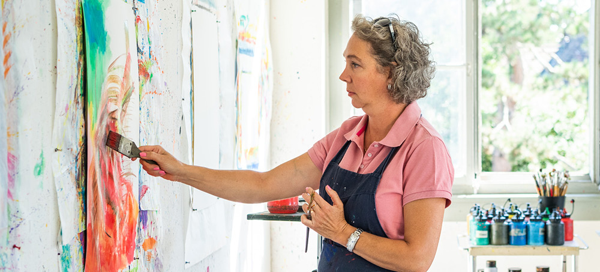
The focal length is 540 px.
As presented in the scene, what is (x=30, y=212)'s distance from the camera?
1.02 metres

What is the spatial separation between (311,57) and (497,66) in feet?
16.1

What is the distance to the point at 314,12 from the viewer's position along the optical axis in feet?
10.6

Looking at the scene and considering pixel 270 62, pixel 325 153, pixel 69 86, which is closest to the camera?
pixel 69 86

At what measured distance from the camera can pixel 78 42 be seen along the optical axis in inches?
45.9

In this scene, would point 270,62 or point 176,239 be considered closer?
point 176,239

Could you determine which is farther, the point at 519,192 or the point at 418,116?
the point at 519,192

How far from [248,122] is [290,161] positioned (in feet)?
3.26

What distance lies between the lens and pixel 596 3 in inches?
133

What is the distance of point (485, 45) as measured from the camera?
7523 mm

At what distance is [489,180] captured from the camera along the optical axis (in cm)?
352

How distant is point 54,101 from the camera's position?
109 cm

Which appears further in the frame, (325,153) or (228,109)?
(228,109)

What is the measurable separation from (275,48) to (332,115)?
577mm

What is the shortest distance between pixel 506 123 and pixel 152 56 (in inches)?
250

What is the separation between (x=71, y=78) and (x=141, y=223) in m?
0.54

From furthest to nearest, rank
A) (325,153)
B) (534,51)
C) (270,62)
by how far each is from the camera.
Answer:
(534,51), (270,62), (325,153)

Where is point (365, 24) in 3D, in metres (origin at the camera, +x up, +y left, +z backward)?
(0.32, -0.19, -1.54)

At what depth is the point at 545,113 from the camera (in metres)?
6.65

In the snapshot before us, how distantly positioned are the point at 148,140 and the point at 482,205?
7.91 ft

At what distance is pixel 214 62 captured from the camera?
7.02 ft

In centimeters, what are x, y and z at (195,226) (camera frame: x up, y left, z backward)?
(-33, 39, -200)

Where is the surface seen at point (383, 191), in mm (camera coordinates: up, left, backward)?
(-151, -226, -1458)
